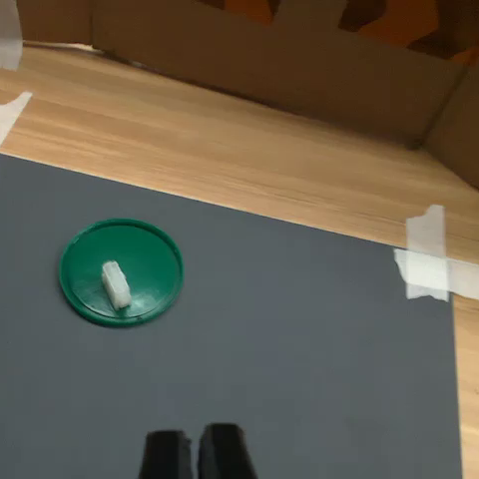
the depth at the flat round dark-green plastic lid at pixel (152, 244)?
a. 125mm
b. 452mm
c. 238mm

b.

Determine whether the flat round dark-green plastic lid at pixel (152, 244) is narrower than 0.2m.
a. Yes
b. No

a.

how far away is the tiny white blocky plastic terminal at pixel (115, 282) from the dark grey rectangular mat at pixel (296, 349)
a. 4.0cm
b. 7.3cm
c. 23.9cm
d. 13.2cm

d.

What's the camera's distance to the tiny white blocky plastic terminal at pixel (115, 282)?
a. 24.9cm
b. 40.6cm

b.

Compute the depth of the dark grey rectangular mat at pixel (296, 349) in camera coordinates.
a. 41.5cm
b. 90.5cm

a.

